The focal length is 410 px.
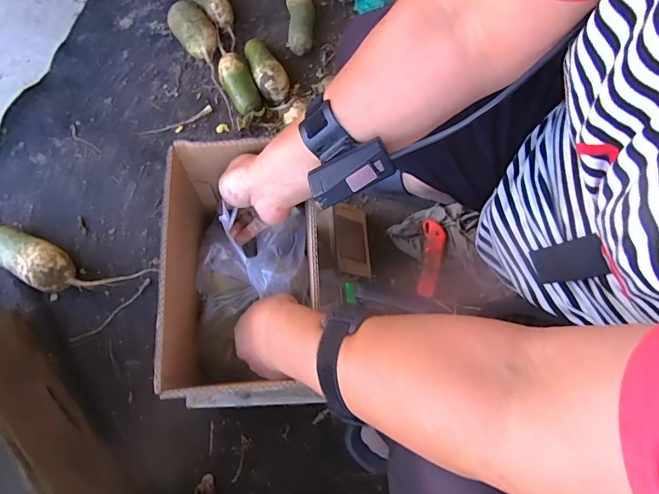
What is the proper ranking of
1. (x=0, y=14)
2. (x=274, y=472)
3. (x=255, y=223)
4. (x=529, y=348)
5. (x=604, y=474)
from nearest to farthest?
1. (x=604, y=474)
2. (x=529, y=348)
3. (x=255, y=223)
4. (x=274, y=472)
5. (x=0, y=14)

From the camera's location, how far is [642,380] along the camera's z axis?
17.2 cm

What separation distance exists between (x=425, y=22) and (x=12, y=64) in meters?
1.004

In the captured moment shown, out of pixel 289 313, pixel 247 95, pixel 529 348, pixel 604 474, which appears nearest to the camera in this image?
pixel 604 474

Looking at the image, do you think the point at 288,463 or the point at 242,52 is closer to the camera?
the point at 288,463

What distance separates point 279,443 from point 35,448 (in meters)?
0.347

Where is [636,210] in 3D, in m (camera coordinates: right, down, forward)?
(0.170, -0.020, 0.234)

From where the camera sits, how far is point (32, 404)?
567mm

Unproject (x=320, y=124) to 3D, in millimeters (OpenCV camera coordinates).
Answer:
(-8, -106, 355)

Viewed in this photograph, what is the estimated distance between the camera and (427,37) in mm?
305

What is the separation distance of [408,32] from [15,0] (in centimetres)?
109.6

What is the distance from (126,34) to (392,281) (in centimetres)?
81.7

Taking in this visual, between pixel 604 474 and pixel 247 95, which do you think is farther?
pixel 247 95

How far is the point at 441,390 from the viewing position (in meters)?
0.225

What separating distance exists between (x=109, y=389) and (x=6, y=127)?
0.570 meters

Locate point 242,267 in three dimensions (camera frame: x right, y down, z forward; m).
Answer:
(-0.107, 0.025, 0.500)

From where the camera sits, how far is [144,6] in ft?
3.112

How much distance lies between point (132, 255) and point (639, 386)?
2.555ft

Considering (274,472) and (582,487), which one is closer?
(582,487)

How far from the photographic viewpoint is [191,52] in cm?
87.9

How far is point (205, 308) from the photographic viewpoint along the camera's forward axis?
0.490 m

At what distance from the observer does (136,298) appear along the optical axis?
2.449ft

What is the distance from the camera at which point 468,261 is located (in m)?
0.732
